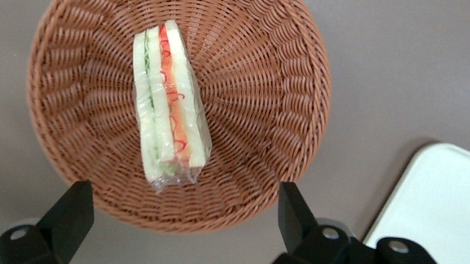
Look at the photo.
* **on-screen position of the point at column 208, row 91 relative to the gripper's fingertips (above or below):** above
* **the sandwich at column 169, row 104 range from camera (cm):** 26.1
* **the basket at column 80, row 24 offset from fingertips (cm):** left: 11.7; up: 8.7; forward: 16.6
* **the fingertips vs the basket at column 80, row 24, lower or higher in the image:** lower
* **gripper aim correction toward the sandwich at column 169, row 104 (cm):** left: 2.2; up: 2.0
